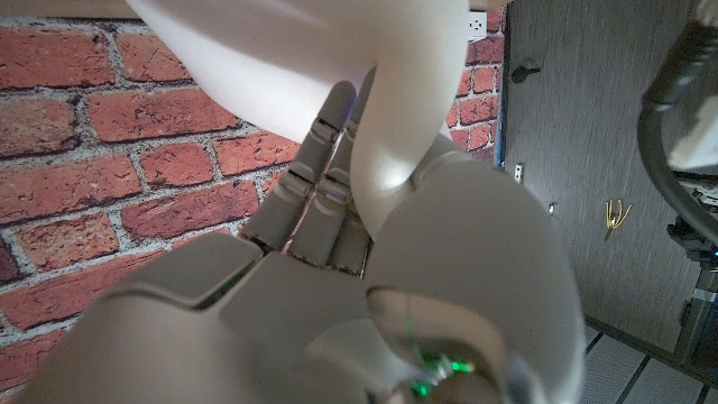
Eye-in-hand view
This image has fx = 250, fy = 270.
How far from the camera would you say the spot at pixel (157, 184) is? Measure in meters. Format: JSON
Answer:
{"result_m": 0.38}
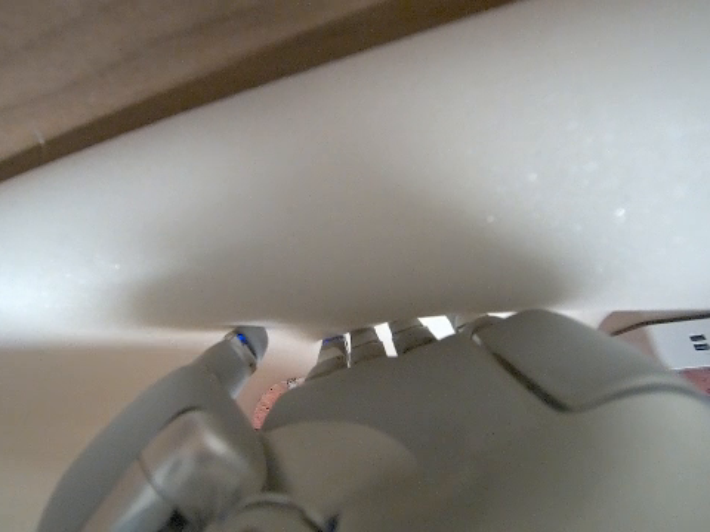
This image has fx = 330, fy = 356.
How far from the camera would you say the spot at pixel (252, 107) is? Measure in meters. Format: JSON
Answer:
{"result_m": 0.06}
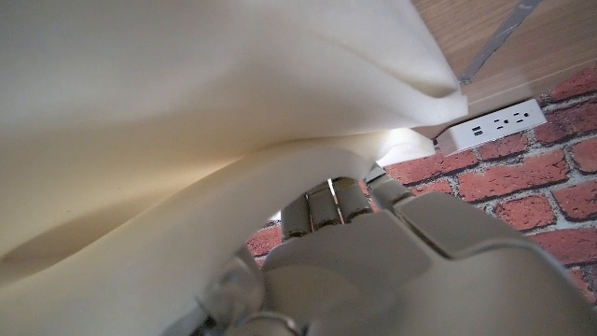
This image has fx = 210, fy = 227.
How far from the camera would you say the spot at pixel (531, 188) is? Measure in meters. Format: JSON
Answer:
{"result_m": 0.43}
